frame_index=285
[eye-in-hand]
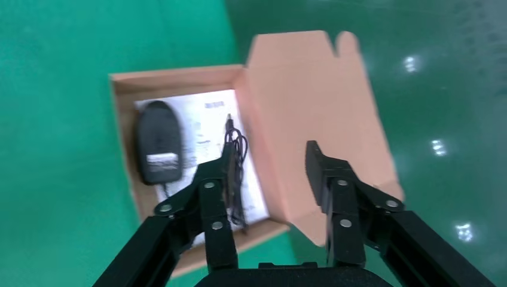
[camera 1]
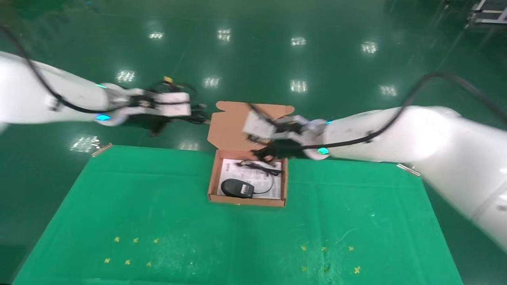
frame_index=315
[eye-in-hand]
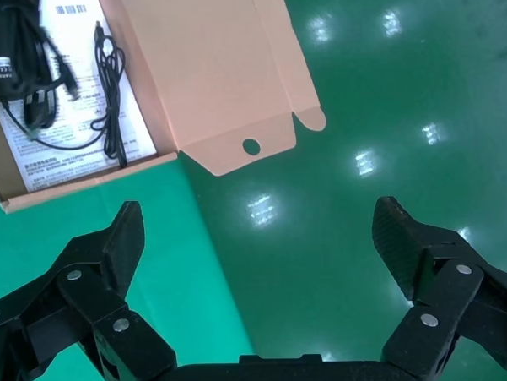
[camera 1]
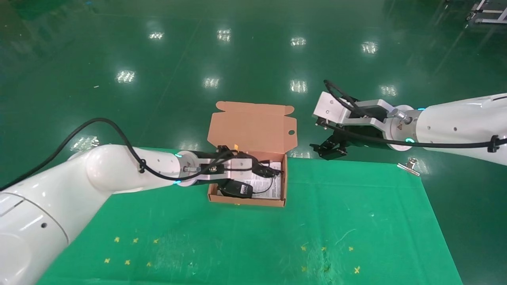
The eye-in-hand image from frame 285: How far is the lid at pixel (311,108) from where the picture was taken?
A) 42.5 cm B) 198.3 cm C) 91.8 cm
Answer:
A
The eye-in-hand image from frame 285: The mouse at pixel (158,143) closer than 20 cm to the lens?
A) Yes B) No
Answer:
B
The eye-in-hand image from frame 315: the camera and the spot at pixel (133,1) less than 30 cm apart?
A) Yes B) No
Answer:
B
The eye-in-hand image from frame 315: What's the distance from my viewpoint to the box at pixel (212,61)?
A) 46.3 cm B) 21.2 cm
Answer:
A
